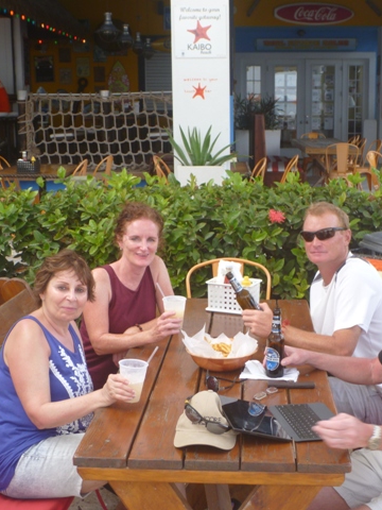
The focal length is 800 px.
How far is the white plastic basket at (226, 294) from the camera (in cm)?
368.6
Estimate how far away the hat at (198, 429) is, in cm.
232.6
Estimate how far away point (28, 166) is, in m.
7.773
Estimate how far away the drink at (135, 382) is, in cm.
240.9
